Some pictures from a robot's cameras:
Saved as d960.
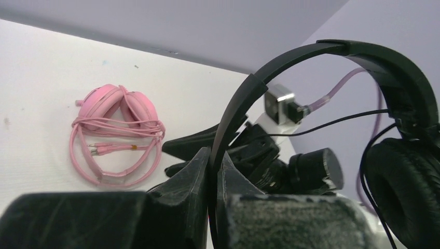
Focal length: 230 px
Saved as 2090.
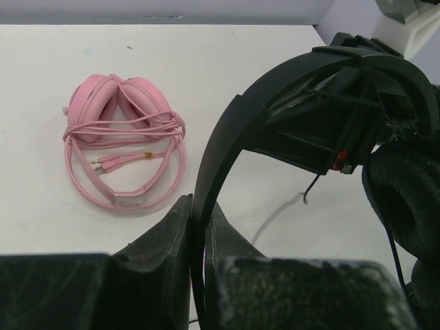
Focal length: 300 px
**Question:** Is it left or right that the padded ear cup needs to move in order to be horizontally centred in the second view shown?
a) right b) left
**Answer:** b

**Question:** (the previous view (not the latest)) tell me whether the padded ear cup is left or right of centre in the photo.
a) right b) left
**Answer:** b

